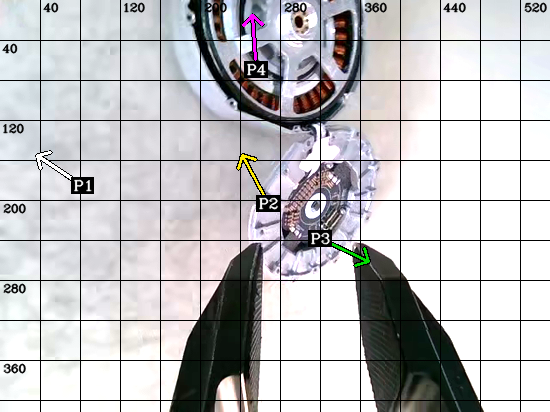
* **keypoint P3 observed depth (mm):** 92
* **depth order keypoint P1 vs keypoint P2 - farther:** keypoint P2
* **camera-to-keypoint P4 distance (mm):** 119
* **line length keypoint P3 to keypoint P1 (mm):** 107
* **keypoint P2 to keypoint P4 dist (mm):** 57
